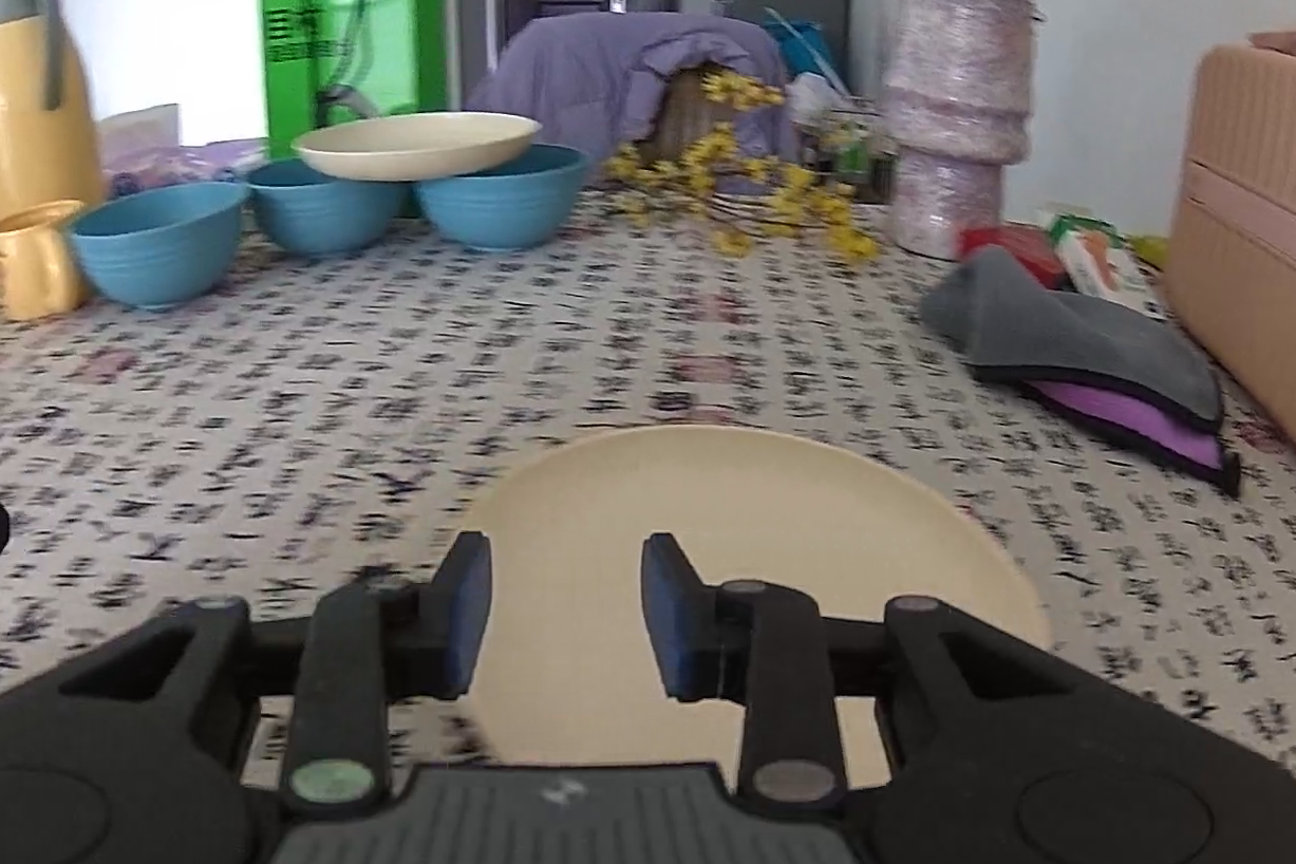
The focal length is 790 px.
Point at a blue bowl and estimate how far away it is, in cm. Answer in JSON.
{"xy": [514, 206], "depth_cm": 57.9}
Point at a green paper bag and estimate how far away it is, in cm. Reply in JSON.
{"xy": [351, 19], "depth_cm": 65.3}
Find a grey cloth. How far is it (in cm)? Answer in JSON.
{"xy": [1014, 330], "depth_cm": 39.5}
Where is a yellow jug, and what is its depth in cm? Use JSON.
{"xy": [39, 282], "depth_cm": 50.9}
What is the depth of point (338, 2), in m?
0.65
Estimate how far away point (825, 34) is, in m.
2.78
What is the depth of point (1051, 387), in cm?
37.7
